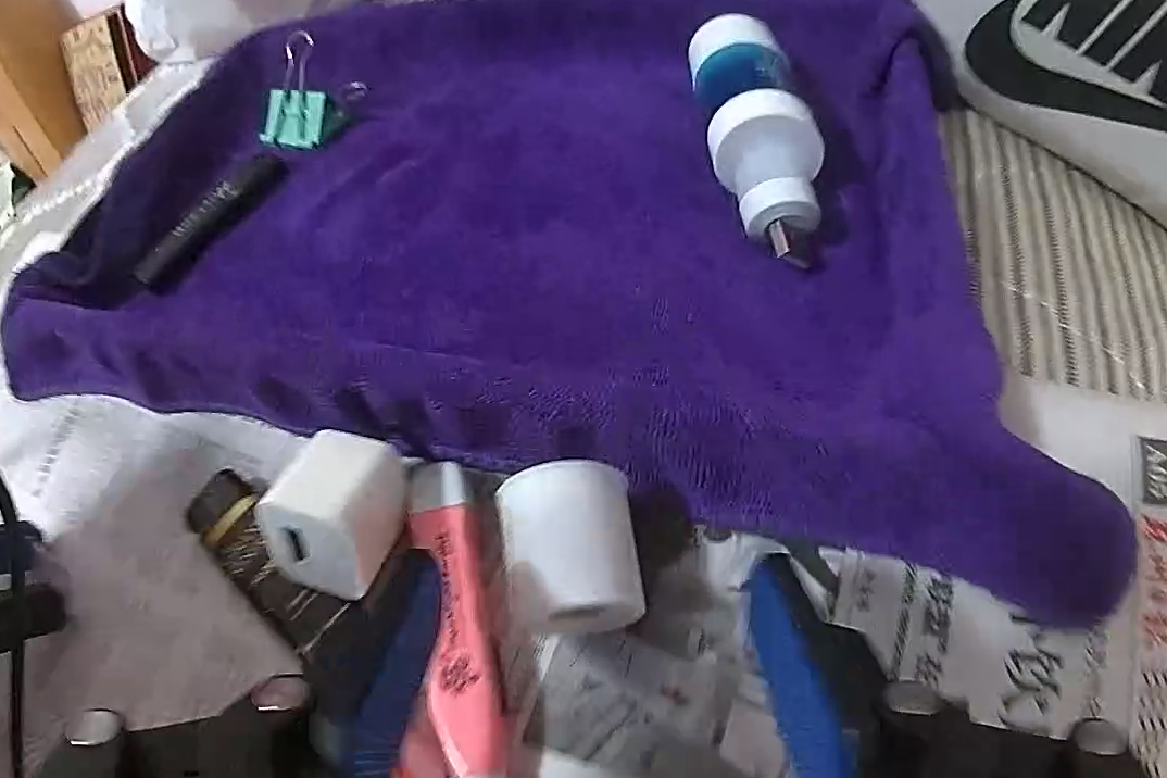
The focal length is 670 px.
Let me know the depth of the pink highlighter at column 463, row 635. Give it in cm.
Somewhere near 13.8 cm.
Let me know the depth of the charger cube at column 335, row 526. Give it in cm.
Somewhere near 13.4 cm.
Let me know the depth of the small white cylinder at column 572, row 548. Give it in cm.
Somewhere near 13.0 cm.
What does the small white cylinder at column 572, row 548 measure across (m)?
My estimate is 0.027 m.
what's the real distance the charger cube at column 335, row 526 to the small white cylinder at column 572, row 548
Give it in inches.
roughly 2.0 in
